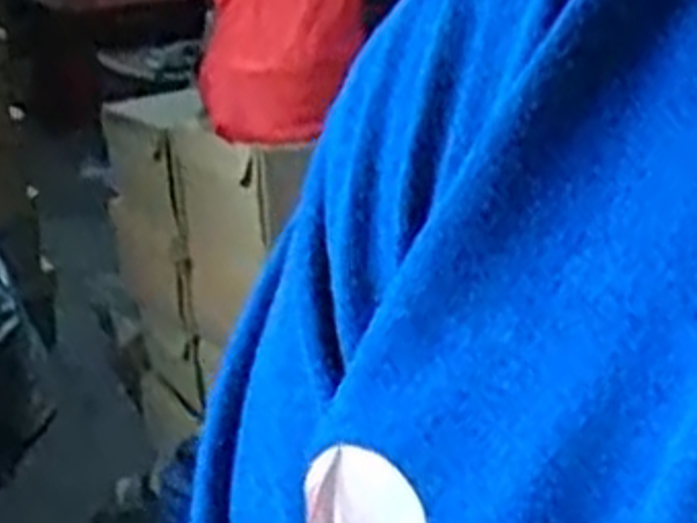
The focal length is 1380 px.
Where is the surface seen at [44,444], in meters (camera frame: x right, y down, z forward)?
(-0.404, 0.242, 1.836)

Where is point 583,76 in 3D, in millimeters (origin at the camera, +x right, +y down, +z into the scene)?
(34, -27, 199)

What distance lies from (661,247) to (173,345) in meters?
1.124

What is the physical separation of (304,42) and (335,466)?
93.9 cm

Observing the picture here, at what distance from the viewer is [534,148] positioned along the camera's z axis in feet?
0.657

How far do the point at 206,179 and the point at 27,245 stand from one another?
784mm

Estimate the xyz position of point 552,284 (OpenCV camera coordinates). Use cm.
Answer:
(2.9, 0.3, 19.9)

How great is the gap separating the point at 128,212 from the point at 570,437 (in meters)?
1.210

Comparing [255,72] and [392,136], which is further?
[255,72]

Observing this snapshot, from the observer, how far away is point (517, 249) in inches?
7.97

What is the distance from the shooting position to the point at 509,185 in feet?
0.663

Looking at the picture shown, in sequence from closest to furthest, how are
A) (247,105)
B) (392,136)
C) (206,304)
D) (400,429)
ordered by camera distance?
(400,429), (392,136), (247,105), (206,304)

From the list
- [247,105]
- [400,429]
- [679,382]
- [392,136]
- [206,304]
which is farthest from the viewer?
[206,304]

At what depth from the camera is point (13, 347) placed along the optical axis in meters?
1.780

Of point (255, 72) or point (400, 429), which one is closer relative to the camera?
point (400, 429)

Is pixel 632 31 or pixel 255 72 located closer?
pixel 632 31

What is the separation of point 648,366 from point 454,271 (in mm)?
34

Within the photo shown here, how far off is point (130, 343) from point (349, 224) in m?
1.333

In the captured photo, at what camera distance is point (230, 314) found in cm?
131.9

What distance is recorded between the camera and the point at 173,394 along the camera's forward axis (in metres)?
1.344

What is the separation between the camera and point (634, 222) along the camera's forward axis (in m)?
0.194

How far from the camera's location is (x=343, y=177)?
239mm

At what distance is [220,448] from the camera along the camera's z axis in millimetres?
287
